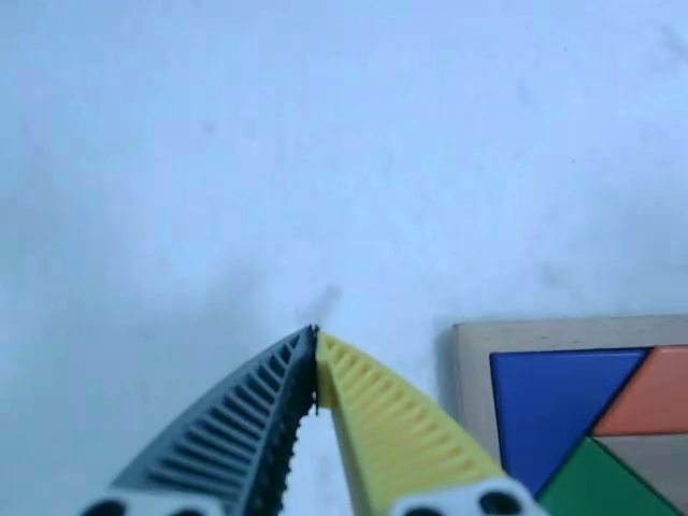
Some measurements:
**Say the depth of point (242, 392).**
10.1 centimetres

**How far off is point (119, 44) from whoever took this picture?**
19.8 centimetres

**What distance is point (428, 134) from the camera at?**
18.2 centimetres

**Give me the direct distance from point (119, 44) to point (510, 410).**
20.0 centimetres

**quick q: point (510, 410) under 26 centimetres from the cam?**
yes

